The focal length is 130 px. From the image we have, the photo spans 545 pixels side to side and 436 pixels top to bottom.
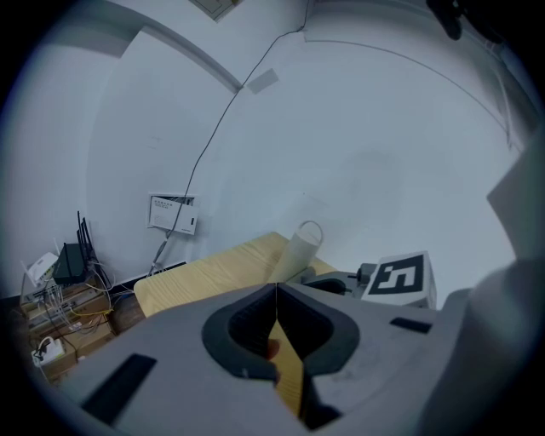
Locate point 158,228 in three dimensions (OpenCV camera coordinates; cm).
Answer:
(-71.5, 6.8, 64.2)

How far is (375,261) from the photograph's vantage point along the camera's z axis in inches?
18.71

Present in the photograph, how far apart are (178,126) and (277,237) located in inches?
30.58

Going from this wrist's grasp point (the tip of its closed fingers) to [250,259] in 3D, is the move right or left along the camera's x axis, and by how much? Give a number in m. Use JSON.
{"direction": "left", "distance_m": 0.079}

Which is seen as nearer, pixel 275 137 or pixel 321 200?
pixel 321 200

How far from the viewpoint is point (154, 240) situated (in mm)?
646

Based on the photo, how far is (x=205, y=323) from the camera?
1.82 inches

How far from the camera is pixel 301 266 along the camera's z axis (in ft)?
0.786

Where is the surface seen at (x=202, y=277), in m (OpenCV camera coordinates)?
(-0.159, 0.133, 0.251)

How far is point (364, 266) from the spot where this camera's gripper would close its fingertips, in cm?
11.3

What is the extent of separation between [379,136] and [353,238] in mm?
476

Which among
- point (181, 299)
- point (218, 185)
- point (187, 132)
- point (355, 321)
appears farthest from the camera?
point (218, 185)

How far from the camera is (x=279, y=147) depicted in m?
0.628

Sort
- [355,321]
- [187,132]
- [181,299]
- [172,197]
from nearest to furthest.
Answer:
[355,321] → [181,299] → [187,132] → [172,197]

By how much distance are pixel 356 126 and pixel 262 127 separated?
50.0 centimetres

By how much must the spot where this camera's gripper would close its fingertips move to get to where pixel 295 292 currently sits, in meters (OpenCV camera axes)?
(0.008, 0.001, -0.025)

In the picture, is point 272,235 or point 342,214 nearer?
point 342,214

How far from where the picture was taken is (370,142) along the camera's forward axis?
1.448 feet

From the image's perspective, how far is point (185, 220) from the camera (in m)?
0.688

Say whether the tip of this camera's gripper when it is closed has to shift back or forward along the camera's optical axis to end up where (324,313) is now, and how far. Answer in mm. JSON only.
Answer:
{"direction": "back", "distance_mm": 56}

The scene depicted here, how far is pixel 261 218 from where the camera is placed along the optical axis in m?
0.719

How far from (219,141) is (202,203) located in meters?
0.446

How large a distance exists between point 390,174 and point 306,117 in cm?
48.2

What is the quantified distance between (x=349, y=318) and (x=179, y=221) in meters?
0.873

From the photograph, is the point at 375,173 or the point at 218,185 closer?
the point at 375,173

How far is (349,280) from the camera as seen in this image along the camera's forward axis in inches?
6.42

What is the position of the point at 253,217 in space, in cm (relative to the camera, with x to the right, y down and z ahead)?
(-11.8, -0.1, 74.1)
